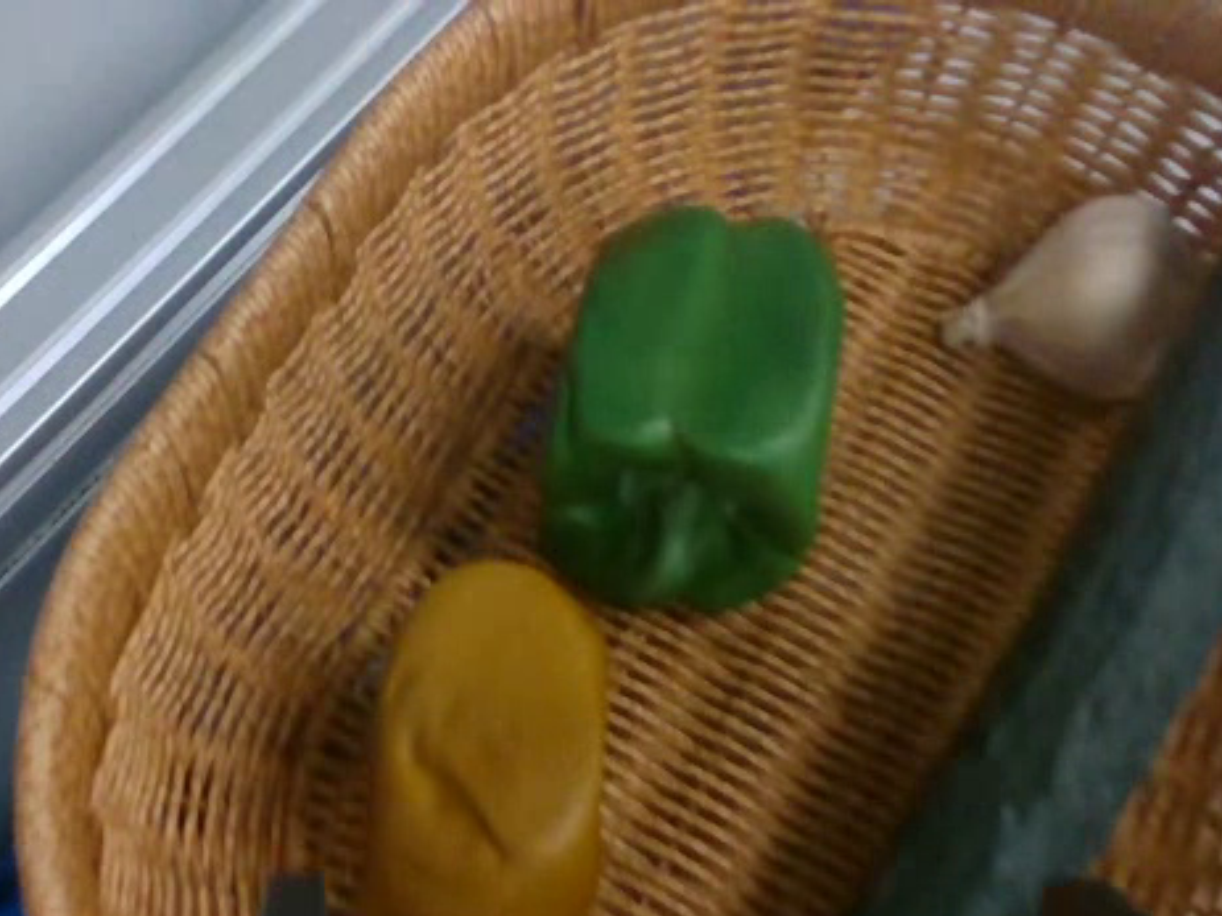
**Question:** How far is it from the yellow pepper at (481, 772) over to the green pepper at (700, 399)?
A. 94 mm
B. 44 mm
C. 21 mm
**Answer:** A

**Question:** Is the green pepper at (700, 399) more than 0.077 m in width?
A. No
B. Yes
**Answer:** A

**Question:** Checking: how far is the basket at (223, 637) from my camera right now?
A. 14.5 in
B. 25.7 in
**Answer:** A

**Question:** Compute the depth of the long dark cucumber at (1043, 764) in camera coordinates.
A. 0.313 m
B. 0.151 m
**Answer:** A

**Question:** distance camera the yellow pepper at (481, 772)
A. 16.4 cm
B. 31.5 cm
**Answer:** B

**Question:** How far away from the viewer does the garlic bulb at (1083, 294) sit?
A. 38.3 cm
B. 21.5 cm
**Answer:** A

